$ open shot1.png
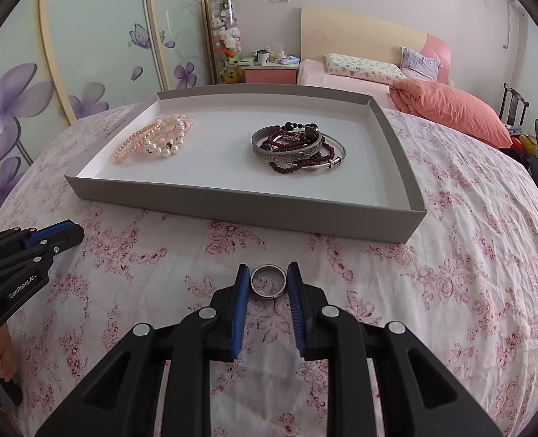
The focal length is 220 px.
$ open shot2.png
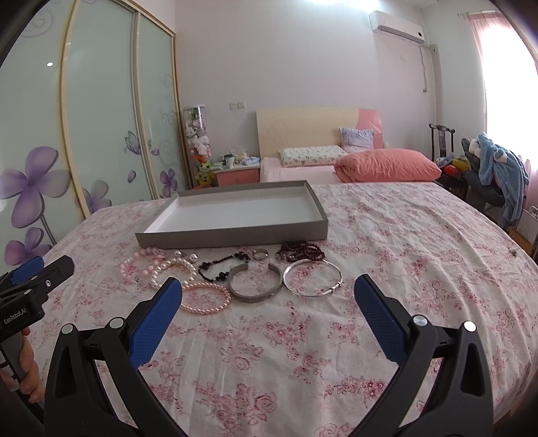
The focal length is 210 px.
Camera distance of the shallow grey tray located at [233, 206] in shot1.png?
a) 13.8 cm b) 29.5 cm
a) 13.8 cm
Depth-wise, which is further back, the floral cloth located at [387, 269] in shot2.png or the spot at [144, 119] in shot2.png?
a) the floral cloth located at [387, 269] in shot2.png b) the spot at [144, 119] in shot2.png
b) the spot at [144, 119] in shot2.png
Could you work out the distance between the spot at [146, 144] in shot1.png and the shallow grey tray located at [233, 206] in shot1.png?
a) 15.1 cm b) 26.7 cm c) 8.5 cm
a) 15.1 cm
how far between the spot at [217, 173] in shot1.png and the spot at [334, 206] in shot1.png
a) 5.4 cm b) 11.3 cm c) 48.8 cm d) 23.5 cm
b) 11.3 cm
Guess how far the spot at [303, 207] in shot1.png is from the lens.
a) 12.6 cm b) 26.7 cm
a) 12.6 cm
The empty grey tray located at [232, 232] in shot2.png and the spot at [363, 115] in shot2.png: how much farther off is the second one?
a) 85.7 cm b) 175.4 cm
b) 175.4 cm
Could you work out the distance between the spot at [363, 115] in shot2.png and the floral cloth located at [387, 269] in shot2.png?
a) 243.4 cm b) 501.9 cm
a) 243.4 cm
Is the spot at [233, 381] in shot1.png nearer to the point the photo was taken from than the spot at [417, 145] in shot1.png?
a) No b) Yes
b) Yes
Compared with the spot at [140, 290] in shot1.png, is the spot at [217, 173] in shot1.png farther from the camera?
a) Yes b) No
a) Yes
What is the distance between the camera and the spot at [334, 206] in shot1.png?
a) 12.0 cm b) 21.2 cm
a) 12.0 cm
